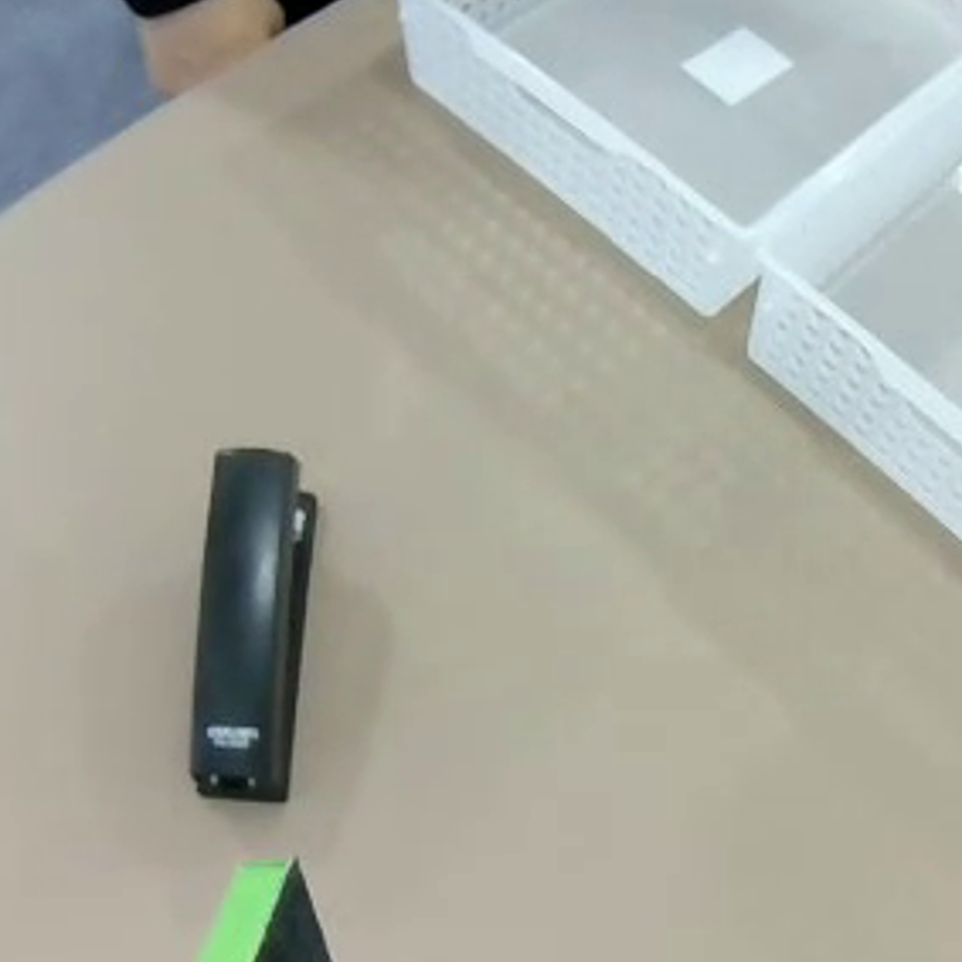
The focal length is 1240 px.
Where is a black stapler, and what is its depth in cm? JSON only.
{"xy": [260, 545], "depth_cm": 40.3}
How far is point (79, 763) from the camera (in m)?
0.418
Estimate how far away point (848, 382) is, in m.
0.472
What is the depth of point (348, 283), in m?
0.517
